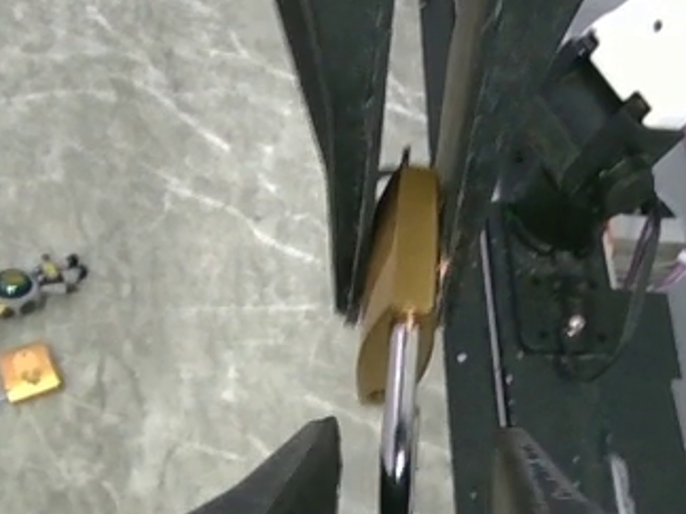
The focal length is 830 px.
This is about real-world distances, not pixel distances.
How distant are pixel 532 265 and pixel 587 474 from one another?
144 mm

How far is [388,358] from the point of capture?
0.139 metres

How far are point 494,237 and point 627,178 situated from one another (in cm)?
12.8

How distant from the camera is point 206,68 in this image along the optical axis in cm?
61.5

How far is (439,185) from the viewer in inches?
5.94

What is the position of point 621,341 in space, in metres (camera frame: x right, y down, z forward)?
(0.178, 0.054, 0.512)

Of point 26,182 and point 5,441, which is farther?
point 26,182

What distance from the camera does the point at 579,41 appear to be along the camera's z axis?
17.72 inches

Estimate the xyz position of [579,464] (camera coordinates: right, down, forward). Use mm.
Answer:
(144, 126, 483)

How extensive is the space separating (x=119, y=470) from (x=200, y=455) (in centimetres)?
4.3

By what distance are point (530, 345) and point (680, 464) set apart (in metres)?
0.121

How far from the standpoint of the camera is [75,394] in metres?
0.478

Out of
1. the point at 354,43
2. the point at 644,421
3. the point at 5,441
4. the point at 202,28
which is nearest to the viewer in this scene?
the point at 354,43

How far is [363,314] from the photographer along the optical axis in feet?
0.492

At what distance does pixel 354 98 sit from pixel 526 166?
17.76 inches

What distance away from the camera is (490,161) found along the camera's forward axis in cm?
14.7

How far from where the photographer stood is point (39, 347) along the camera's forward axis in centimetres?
48.0

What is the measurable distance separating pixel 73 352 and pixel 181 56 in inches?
9.29

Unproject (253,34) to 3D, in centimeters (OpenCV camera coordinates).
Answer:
(-6.3, -16.0, 63.7)

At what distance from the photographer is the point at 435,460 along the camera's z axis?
0.479 m

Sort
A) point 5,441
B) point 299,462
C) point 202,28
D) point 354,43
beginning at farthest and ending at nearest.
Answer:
point 202,28 → point 5,441 → point 354,43 → point 299,462

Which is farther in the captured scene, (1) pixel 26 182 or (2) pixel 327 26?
(1) pixel 26 182

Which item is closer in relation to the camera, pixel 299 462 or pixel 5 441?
pixel 299 462
